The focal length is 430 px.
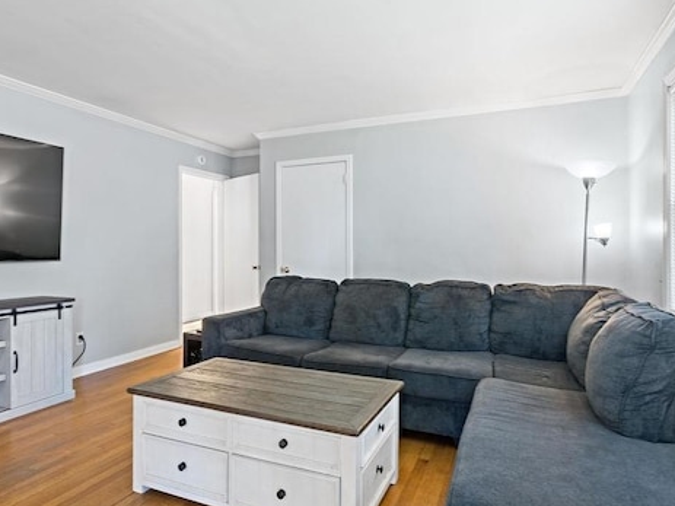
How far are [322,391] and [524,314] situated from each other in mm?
1652

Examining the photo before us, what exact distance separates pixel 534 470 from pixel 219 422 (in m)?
1.23

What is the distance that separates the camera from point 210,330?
316 centimetres

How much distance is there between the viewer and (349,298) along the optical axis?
3.42 m

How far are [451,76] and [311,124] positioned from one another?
1641mm

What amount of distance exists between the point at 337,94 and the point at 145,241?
2468 millimetres

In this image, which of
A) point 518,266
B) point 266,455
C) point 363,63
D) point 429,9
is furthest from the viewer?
point 518,266

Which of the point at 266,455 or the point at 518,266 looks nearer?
the point at 266,455

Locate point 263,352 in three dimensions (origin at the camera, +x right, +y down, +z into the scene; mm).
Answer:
(-529, 706, 2999)

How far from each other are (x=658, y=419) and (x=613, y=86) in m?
2.94

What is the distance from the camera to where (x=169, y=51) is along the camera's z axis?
2838 mm

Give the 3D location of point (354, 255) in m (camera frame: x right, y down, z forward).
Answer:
(0.18, 0.04, 4.39)

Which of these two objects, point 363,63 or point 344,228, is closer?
point 363,63

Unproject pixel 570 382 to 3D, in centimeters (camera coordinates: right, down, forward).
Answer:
(127, 71, 233)

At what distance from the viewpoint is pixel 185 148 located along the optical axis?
4.96 metres

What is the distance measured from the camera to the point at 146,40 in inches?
106

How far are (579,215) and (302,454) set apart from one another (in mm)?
3162

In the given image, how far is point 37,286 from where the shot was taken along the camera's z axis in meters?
3.44

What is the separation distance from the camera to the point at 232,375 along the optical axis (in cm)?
224

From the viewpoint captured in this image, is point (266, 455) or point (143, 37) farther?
point (143, 37)

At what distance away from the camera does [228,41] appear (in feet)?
8.92

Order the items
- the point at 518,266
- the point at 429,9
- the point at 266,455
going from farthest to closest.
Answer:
the point at 518,266 > the point at 429,9 > the point at 266,455

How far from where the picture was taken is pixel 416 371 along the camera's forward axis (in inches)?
100
